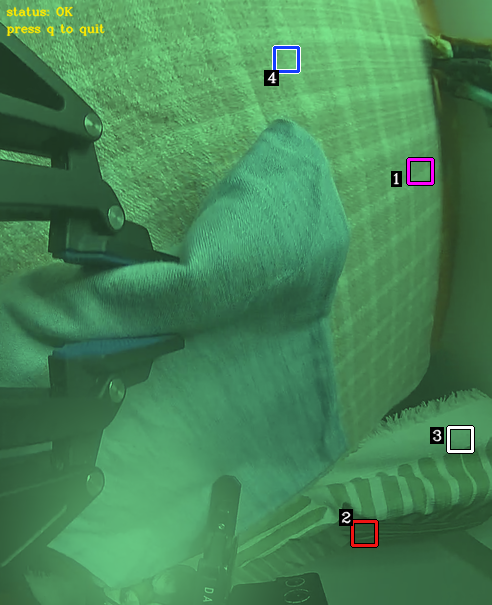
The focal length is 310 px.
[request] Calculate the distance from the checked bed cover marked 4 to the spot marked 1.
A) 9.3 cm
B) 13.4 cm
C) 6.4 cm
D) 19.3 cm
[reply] D
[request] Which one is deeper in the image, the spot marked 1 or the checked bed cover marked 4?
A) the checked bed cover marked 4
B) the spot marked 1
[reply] B
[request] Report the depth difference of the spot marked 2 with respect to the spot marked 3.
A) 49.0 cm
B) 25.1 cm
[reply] B
